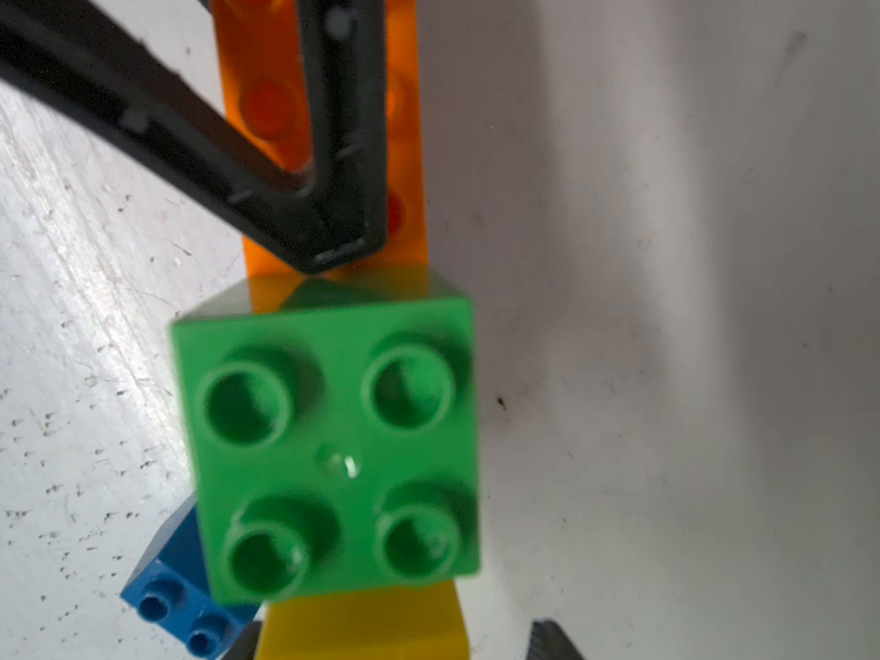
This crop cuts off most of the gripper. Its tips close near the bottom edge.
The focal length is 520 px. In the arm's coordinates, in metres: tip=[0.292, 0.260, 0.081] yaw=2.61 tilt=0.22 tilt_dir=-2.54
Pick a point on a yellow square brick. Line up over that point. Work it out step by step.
Yellow square brick: at (362, 657)
Going straight down, the gripper lands at: (399, 647)
Offset right in the picture ≈ -0.006 m
Offset up in the picture ≈ 0.015 m
Picture right, in the arm's axes = (cos(yaw), sin(yaw)) = (cos(2.61), sin(2.61)) = (-0.862, 0.507)
Picture up, in the arm's axes = (-sin(yaw), cos(yaw)) = (-0.507, -0.862)
Move = offset right × picture right + offset up × picture up = -0.006 × (-0.862, 0.507) + 0.015 × (-0.507, -0.862) = (-0.002, -0.016) m
New position = tip + move = (0.292, 0.260) + (-0.002, -0.016) = (0.290, 0.244) m
Distance to move = √((-0.002)² + (-0.016)²) = 0.016 m
Lined up to begin with (within 0.02 m)? 0.016 < 0.02, so yes
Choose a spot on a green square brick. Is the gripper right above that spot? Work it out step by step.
Green square brick: at (326, 390)
Going straight down, the gripper lands at: (399, 647)
Offset right in the picture ≈ -0.011 m
Offset up in the picture ≈ 0.053 m
Picture right, in the arm's axes = (cos(yaw), sin(yaw)) = (cos(2.61), sin(2.61)) = (-0.862, 0.507)
Picture up, in the arm's axes = (-sin(yaw), cos(yaw)) = (-0.507, -0.862)
Move = offset right × picture right + offset up × picture up = -0.011 × (-0.862, 0.507) + 0.053 × (-0.507, -0.862) = (-0.017, -0.051) m
New position = tip + move = (0.292, 0.260) + (-0.017, -0.051) = (0.275, 0.209) m
Distance to move = √((-0.017)² + (-0.051)²) = 0.054 m
Lined up (within 0.02 m)? 0.054 ≥ 0.02, so no
